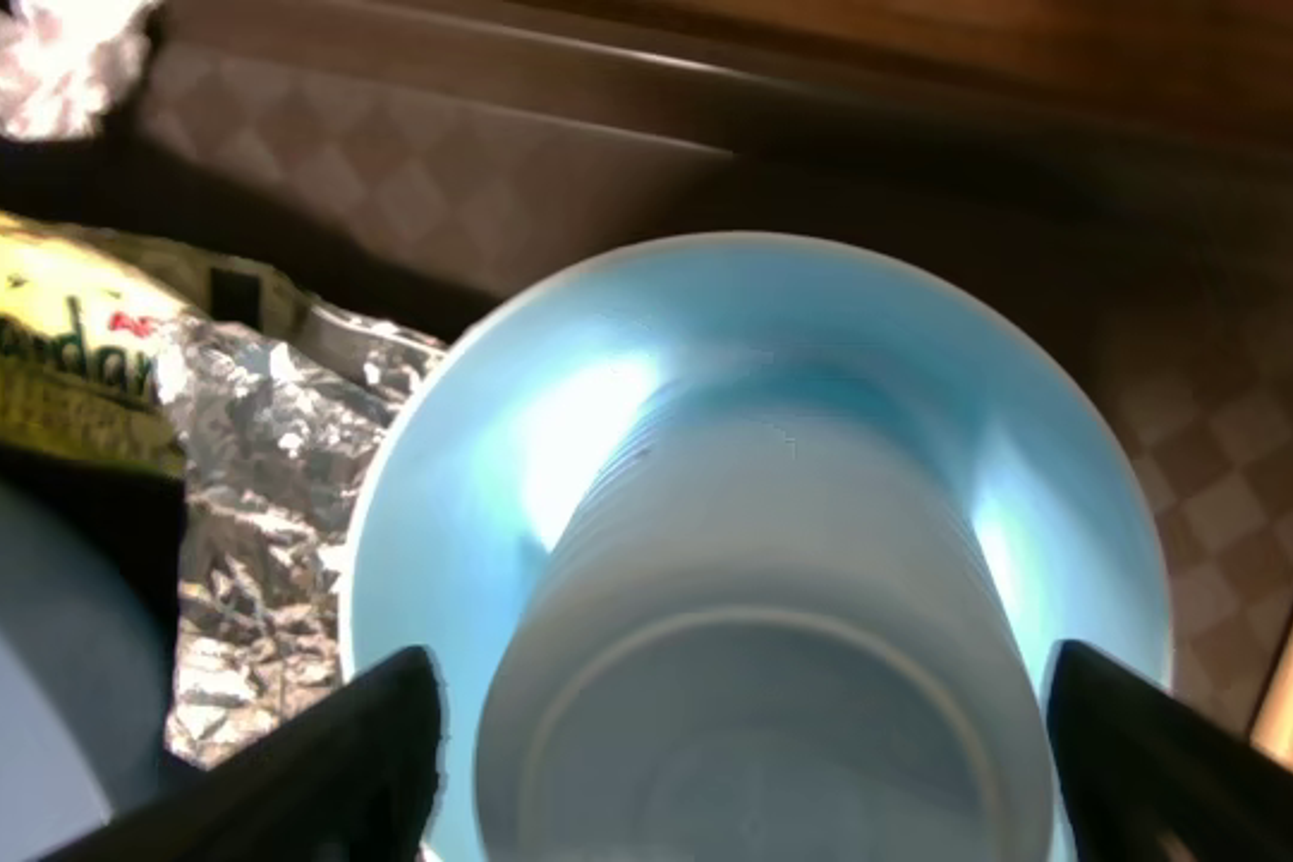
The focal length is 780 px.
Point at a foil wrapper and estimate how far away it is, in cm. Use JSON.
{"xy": [278, 408], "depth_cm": 14.9}
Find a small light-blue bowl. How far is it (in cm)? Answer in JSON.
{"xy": [681, 302], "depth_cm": 10.9}
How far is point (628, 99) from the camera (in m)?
0.148
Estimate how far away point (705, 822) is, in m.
0.068
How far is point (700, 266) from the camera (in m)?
0.105
